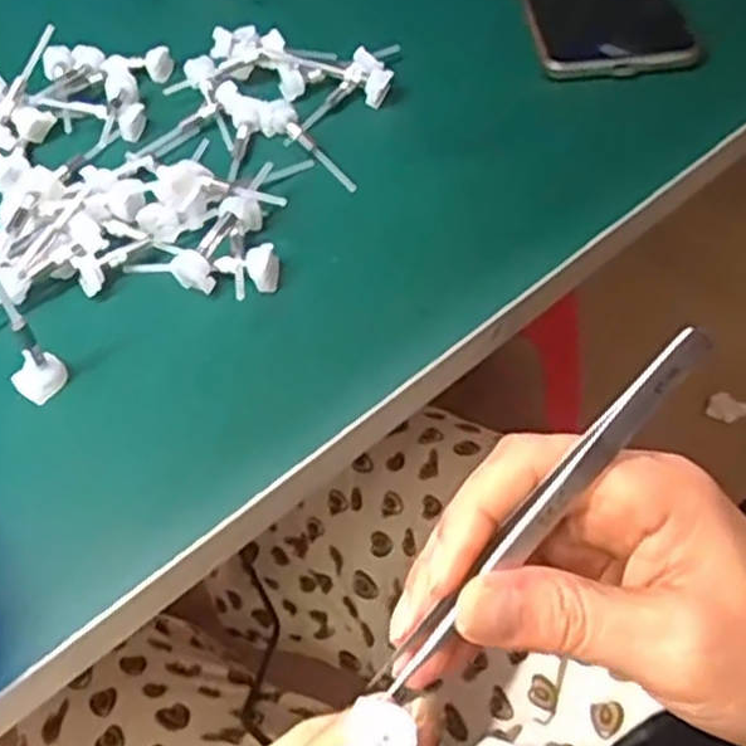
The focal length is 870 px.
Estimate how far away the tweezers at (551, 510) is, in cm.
23.2
